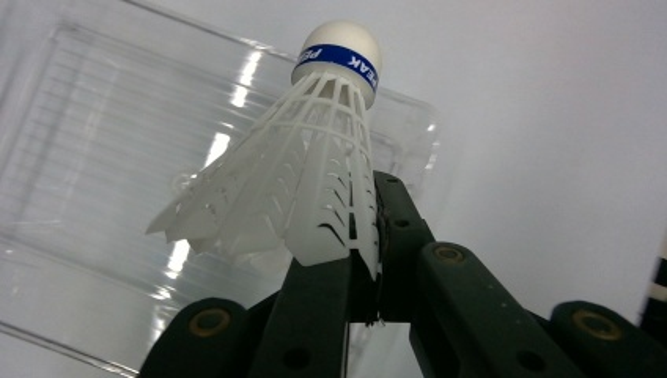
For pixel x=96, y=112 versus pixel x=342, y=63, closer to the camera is pixel x=342, y=63.
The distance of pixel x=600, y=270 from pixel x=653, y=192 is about 6 cm.
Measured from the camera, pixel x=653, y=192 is 23 cm away.
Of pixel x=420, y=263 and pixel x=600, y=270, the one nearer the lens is pixel x=420, y=263.
